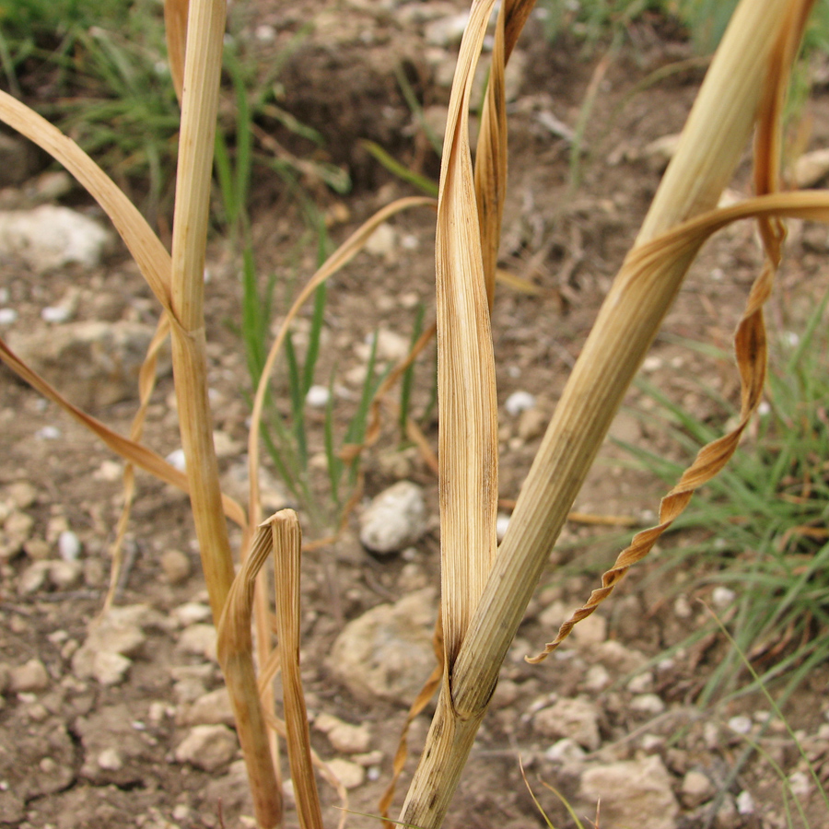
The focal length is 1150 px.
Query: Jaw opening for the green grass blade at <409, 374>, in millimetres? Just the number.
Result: 4
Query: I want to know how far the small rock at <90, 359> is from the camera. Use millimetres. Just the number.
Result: 564
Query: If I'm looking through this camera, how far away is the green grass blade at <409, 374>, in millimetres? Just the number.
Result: 498
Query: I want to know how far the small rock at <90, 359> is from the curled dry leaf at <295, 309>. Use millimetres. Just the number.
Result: 239
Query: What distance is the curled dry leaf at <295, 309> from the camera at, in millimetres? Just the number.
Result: 358
